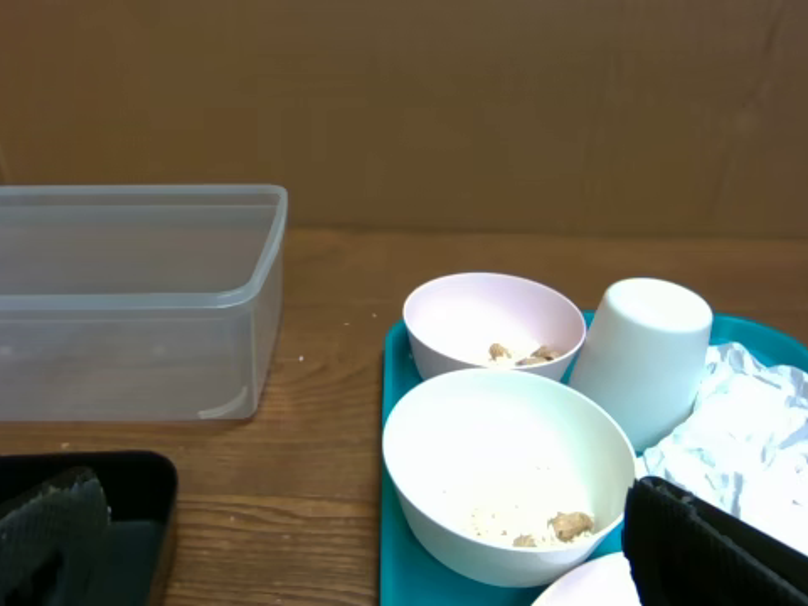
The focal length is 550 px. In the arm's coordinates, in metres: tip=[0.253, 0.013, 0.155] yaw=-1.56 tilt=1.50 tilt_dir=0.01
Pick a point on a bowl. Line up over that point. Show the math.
Bowl: pixel (487, 426)
Where the gripper would land: below the image
Offset right in the image ≈ 0.068 m
Offset up in the image ≈ 0.163 m
Image right, in the arm's axes = (cos(yaw), sin(yaw)) = (cos(-1.56), sin(-1.56)) = (0.011, -1.000)
Image up, in the arm's axes = (-sin(yaw), cos(yaw)) = (1.000, 0.011)
Move = offset right × image right + offset up × image up = 0.068 × (0.011, -1.000) + 0.163 × (1.000, 0.011) = (0.164, -0.066) m
Goal = tip + move = (0.253, 0.013) + (0.164, -0.066) = (0.417, -0.053) m
Distance to move = √(0.164² + (-0.066)²) = 0.177 m
Lined up already (within 0.02 m)? 0.177 ≥ 0.02, so no
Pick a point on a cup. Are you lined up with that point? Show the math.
Cup: pixel (640, 364)
Where the gripper would land: below the image
Offset right in the image ≈ 0.153 m
Offset up in the image ≈ 0.180 m
Image right, in the arm's axes = (cos(yaw), sin(yaw)) = (cos(-1.56), sin(-1.56)) = (0.011, -1.000)
Image up, in the arm's axes = (-sin(yaw), cos(yaw)) = (1.000, 0.011)
Move = offset right × image right + offset up × image up = 0.153 × (0.011, -1.000) + 0.180 × (1.000, 0.011) = (0.182, -0.151) m
Goal = tip + move = (0.253, 0.013) + (0.182, -0.151) = (0.435, -0.138) m
Distance to move = √(0.182² + (-0.151)²) = 0.236 m
Lined up (within 0.02 m)? 0.236 ≥ 0.02, so no
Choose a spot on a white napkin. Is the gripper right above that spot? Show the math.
White napkin: pixel (760, 453)
Where the gripper would land: below the image
Offset right in the image ≈ 0.202 m
Offset up in the image ≈ 0.137 m
Image right, in the arm's axes = (cos(yaw), sin(yaw)) = (cos(-1.56), sin(-1.56)) = (0.011, -1.000)
Image up, in the arm's axes = (-sin(yaw), cos(yaw)) = (1.000, 0.011)
Move = offset right × image right + offset up × image up = 0.202 × (0.011, -1.000) + 0.137 × (1.000, 0.011) = (0.139, -0.200) m
Goal = tip + move = (0.253, 0.013) + (0.139, -0.200) = (0.392, -0.187) m
Distance to move = √(0.139² + (-0.200)²) = 0.244 m
Lined up (within 0.02 m)? 0.244 ≥ 0.02, so no
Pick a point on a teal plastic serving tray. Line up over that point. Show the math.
Teal plastic serving tray: pixel (426, 579)
Where the gripper would land: below the image
Offset right in the image ≈ 0.030 m
Offset up in the image ≈ 0.090 m
Image right, in the arm's axes = (cos(yaw), sin(yaw)) = (cos(-1.56), sin(-1.56)) = (0.011, -1.000)
Image up, in the arm's axes = (-sin(yaw), cos(yaw)) = (1.000, 0.011)
Move = offset right × image right + offset up × image up = 0.030 × (0.011, -1.000) + 0.090 × (1.000, 0.011) = (0.090, -0.029) m
Goal = tip + move = (0.253, 0.013) + (0.090, -0.029) = (0.343, -0.016) m
Distance to move = √(0.090² + (-0.029)²) = 0.095 m
Lined up already (within 0.02 m)? 0.095 ≥ 0.02, so no
